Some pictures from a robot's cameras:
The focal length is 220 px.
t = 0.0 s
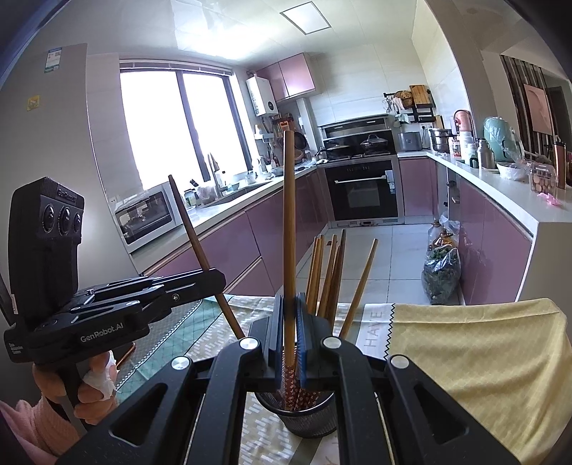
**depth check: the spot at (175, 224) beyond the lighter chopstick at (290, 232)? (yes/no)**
yes

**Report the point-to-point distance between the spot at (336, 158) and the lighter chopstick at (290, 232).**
approximately 2.46 m

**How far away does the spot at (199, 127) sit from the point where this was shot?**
approximately 1.76 m

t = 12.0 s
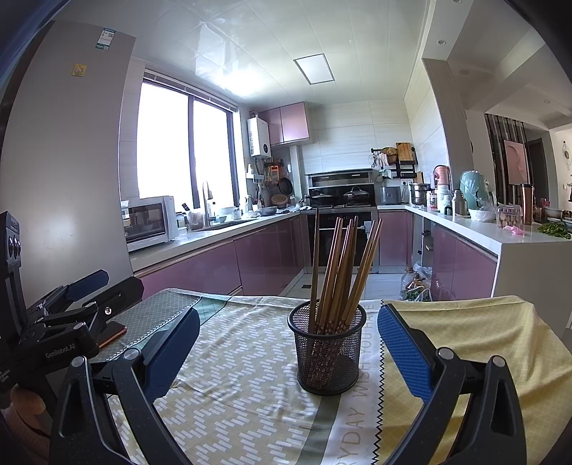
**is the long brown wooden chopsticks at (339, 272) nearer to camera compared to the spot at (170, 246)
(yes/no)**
yes

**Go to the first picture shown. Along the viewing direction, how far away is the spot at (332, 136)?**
approximately 2.49 m

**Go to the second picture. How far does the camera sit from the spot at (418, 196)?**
approximately 1.83 m

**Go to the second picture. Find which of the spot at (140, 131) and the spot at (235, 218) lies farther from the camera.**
the spot at (235, 218)

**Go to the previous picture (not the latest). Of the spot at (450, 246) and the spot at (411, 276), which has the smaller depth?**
the spot at (450, 246)

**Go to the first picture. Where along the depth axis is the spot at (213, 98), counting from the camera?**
approximately 1.88 m

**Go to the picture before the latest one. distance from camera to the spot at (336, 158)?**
approximately 2.29 m

